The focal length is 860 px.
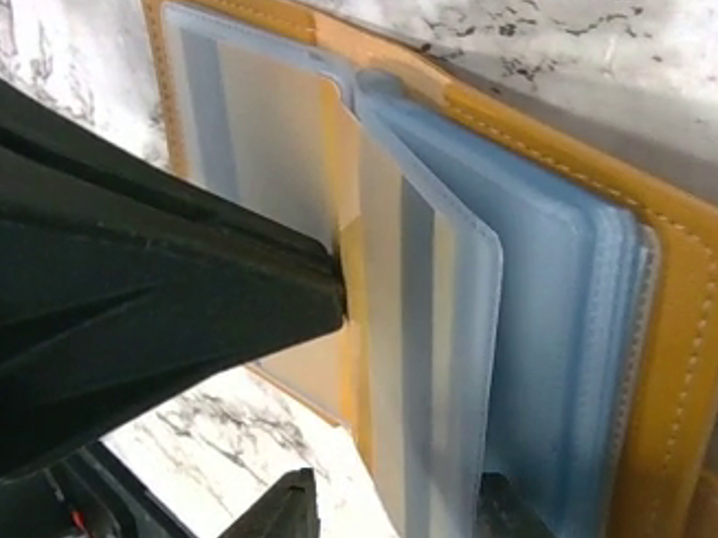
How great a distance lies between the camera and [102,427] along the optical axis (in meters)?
0.169

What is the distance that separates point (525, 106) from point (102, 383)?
9.6 cm

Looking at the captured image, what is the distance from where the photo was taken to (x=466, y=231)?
0.118m

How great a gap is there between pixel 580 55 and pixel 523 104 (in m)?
0.014

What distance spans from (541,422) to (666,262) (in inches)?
1.26

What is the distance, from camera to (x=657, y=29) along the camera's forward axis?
0.369 feet

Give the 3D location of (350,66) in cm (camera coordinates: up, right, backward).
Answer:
(3.6, -0.1, -16.0)

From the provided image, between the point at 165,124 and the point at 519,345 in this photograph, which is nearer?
the point at 519,345

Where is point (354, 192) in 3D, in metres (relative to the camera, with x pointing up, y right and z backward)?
(0.014, 0.000, -0.161)

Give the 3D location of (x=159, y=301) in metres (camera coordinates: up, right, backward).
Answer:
(-0.006, -0.037, -0.163)

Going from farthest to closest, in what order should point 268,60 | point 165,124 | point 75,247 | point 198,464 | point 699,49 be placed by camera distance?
point 198,464 → point 165,124 → point 268,60 → point 75,247 → point 699,49

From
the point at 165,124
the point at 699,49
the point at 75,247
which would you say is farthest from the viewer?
the point at 165,124

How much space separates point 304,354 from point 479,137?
0.100 meters

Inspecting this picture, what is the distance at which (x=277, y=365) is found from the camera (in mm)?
237

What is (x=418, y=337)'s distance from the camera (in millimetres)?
144

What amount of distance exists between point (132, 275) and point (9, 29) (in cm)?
19.7

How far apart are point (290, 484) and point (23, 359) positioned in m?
0.055

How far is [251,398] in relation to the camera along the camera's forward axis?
0.269m

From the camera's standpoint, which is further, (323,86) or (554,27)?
(323,86)

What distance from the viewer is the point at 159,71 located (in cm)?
21.3

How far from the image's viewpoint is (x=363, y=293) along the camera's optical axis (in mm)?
169

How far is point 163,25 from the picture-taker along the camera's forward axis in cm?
20.1

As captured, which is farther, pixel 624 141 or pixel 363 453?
pixel 363 453
